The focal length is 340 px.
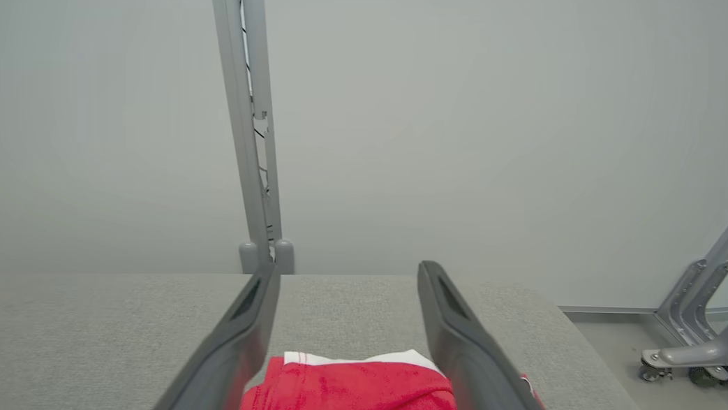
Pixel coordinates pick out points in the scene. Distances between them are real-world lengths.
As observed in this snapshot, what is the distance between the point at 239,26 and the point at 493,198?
54.9 cm

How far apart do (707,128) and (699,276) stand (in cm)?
37.7

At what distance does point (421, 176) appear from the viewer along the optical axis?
2.206 feet

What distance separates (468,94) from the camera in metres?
0.595

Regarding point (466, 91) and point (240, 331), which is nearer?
point (240, 331)

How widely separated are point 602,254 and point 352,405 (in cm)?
78.2

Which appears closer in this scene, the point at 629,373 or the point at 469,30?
the point at 469,30

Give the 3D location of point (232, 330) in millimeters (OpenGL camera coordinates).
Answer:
(-31, -30, -79)

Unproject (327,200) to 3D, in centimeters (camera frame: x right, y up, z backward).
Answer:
(-7.4, 0.8, -69.2)

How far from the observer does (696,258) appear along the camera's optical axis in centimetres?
79.8

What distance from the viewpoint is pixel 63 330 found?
1.040 feet

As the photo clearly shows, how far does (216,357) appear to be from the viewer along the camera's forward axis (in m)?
0.072

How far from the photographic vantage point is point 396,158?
65.1 cm

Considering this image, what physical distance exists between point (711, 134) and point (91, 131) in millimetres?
1109

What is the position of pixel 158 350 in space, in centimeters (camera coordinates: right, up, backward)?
(-19.2, -13.7, -30.7)

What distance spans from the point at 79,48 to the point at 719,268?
130.6 cm

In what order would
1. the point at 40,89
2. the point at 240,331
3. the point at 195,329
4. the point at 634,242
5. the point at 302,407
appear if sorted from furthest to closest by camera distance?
the point at 634,242
the point at 40,89
the point at 195,329
the point at 302,407
the point at 240,331

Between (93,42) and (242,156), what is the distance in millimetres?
280

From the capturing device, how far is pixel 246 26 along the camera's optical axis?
527 mm

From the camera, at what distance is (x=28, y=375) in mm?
269

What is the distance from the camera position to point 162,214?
25.98 inches

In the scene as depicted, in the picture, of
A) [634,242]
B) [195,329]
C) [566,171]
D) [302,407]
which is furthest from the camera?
[634,242]

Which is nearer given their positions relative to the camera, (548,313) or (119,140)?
(548,313)
